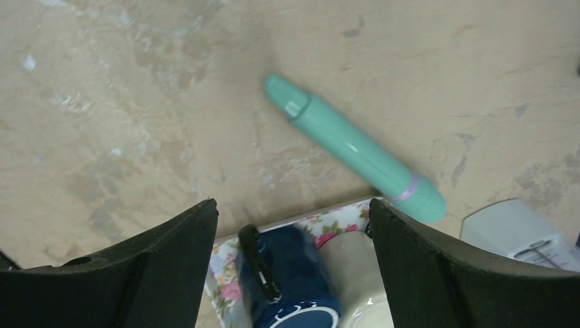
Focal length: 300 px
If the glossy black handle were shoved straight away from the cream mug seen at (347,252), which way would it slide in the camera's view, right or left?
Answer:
Left
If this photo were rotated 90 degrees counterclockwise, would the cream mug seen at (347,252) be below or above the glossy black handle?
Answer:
Above
